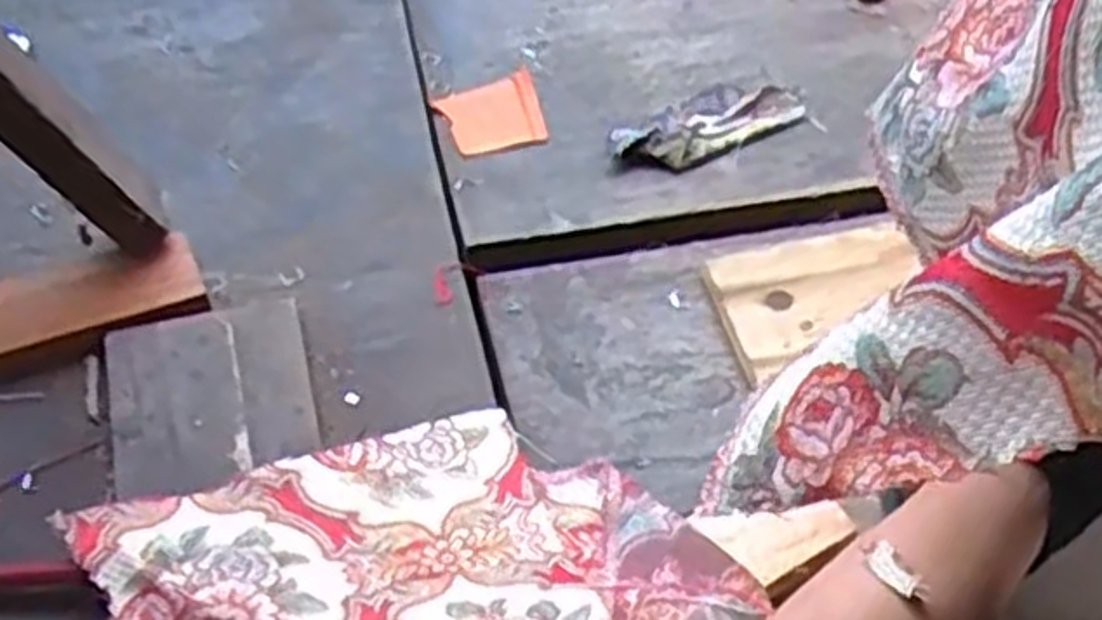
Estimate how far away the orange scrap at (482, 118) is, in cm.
80.3
